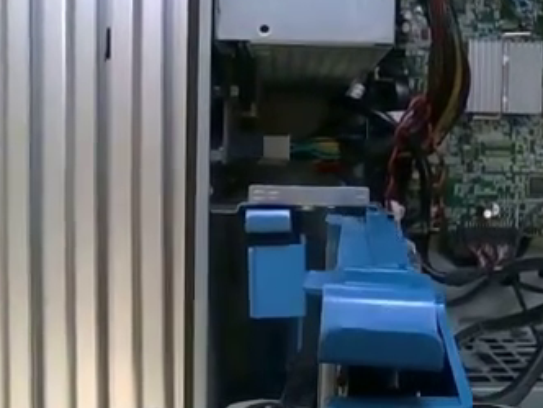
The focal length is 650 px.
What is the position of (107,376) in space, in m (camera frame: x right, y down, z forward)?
(-0.099, 0.104, 0.403)

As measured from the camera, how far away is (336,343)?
100mm

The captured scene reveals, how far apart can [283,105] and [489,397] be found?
0.610ft

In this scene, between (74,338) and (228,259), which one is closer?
(228,259)

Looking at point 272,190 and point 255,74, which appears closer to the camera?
point 272,190

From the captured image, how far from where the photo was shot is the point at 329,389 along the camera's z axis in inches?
4.19

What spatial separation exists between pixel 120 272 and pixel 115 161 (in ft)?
0.22

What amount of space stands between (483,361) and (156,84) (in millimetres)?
245

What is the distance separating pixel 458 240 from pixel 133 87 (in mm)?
213

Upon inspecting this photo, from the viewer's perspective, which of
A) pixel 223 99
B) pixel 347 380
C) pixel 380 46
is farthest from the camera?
pixel 223 99

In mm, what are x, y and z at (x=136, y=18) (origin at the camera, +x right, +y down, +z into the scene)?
(-80, -111, 390)

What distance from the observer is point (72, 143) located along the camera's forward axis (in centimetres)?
39.5

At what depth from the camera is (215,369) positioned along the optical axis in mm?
245

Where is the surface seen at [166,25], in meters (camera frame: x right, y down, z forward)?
(-0.063, -0.108, 0.391)

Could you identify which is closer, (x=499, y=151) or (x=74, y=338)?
(x=499, y=151)

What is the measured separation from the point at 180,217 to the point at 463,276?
0.17m

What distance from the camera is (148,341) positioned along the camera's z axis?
1.320 ft

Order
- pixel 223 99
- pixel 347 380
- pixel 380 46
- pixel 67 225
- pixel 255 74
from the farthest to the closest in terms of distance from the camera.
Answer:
pixel 67 225 > pixel 255 74 > pixel 223 99 > pixel 380 46 > pixel 347 380

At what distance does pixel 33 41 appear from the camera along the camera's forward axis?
1.279 ft

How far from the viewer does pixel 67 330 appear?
0.40 m

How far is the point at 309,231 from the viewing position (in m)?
0.24

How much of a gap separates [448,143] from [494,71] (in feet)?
0.16

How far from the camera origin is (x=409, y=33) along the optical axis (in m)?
0.36
